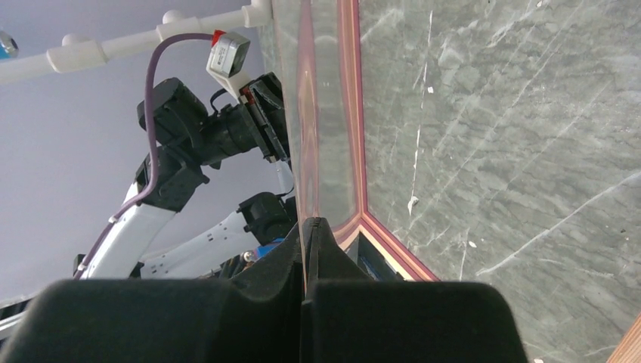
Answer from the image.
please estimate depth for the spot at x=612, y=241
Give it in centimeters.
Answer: 18.7 centimeters
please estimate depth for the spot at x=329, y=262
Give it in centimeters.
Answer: 8.8 centimeters
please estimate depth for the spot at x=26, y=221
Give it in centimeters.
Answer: 72.2 centimeters
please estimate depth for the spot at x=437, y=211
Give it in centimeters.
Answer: 32.8 centimeters
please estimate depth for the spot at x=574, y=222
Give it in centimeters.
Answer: 20.3 centimeters
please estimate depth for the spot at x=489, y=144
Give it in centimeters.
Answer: 24.3 centimeters
